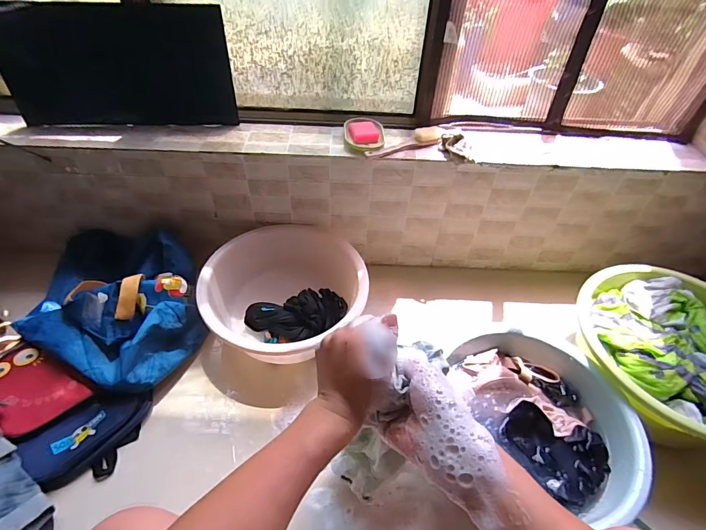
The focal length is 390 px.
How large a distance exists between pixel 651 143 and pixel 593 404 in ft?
2.13

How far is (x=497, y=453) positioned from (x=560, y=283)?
941 mm

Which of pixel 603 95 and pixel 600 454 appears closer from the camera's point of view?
pixel 600 454

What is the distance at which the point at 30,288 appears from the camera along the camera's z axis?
1.12 m

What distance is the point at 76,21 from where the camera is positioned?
2.698 ft

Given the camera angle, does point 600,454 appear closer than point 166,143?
Yes

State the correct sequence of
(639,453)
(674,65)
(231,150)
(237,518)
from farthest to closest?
(674,65), (231,150), (639,453), (237,518)

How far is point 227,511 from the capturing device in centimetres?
28.3

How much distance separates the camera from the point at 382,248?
3.601 ft

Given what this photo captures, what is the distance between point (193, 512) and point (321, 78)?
0.92 meters

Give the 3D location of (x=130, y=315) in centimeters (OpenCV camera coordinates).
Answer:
(-46.0, 10.5, 80.4)

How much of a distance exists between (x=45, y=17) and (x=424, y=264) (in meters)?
1.05

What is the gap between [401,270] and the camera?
1.14 metres

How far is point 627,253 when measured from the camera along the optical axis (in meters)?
1.06

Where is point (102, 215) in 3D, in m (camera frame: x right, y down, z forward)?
(-0.665, -0.132, 1.034)

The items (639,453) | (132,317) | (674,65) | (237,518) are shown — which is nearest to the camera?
(237,518)

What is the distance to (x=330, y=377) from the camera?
0.38 meters

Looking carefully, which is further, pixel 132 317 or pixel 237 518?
pixel 132 317

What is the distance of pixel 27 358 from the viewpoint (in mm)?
845

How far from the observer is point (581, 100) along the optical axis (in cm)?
137.9

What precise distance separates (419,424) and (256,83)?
2.949 feet

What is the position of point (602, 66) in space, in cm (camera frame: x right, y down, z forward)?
(82.5, -65.5, 128.7)

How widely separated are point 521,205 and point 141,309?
0.92 metres
